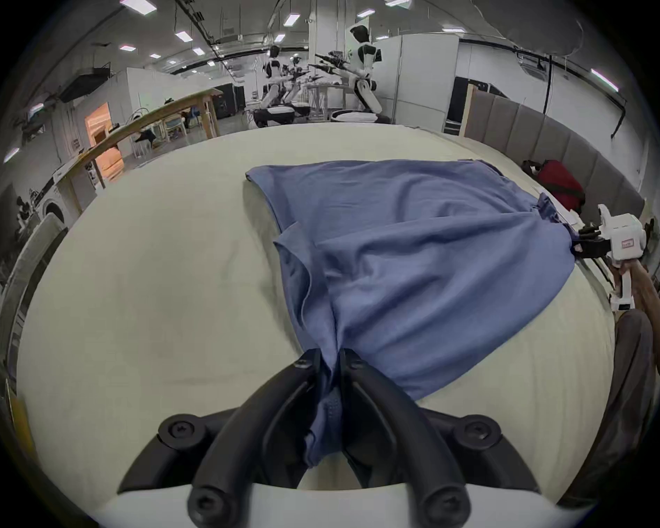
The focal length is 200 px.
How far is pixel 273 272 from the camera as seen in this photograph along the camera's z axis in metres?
0.15

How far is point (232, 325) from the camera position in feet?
0.40

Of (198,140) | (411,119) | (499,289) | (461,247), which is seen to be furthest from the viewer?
(198,140)

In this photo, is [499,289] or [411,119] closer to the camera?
[499,289]

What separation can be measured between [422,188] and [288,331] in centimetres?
26.5

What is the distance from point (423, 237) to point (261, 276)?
15.3 centimetres

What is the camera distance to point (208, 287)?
0.14m

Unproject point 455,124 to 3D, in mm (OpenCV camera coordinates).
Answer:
(2354, -2635, 2612)

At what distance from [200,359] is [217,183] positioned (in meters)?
0.29

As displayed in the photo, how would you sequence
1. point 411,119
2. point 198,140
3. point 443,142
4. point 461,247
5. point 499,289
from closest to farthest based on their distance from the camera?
1. point 499,289
2. point 461,247
3. point 443,142
4. point 411,119
5. point 198,140

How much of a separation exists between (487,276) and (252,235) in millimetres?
230

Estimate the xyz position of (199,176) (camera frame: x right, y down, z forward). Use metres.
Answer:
(-0.257, -0.173, 0.312)

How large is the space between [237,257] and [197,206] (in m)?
0.14

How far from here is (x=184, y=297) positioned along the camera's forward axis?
0.13m

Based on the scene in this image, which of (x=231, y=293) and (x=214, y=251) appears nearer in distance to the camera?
(x=231, y=293)

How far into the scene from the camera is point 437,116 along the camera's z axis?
6.307 ft

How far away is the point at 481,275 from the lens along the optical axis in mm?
147

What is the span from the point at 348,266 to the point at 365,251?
0.90 inches

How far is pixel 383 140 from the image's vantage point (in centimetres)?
47.7

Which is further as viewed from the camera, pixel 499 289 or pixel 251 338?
pixel 499 289

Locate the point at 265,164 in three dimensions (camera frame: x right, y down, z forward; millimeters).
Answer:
(-120, -186, 325)

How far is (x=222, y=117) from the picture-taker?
499.7 centimetres

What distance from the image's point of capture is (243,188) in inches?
10.20
